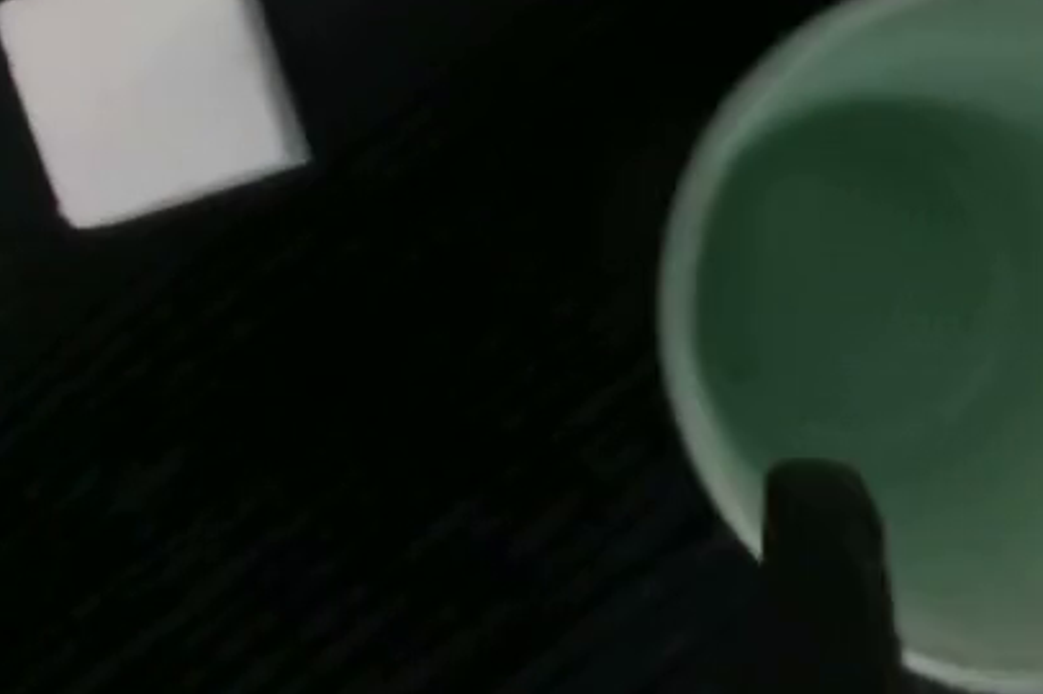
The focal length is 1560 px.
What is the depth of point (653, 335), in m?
0.26
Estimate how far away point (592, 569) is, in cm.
26.0
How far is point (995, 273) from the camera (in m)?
0.25
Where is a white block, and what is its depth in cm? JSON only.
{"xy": [142, 65], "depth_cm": 23.8}
